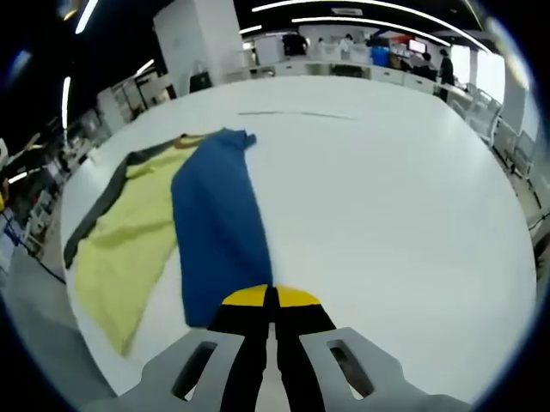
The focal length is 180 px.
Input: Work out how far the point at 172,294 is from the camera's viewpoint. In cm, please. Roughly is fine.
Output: It's 14 cm away.
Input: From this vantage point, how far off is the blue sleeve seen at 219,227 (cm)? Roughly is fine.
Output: The blue sleeve seen at 219,227 sits about 16 cm away.
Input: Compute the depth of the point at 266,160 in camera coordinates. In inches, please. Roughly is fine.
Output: About 10 in from the camera.
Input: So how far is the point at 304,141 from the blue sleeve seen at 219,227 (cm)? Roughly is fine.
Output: Roughly 19 cm in a straight line.
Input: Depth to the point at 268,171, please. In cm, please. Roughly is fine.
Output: It's roughly 23 cm from the lens.
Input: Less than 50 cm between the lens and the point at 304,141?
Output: yes
